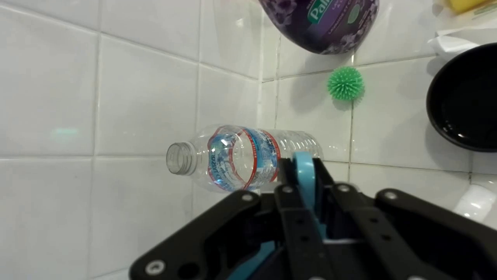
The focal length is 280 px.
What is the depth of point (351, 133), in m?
0.333
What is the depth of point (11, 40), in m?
0.213
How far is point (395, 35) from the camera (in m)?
0.304
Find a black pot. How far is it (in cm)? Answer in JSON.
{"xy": [461, 98], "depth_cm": 25.0}
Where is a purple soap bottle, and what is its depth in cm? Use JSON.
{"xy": [325, 24], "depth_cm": 27.7}
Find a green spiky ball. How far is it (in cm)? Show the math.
Location: (346, 83)
Endpoints: (327, 83), (363, 83)
Size in pixels = 363 − 327 = 36 px
True size ≈ 3.8 cm
Depth = focal length × true size / size in pixels = 280 × 3.8 / 36 = 29.6 cm
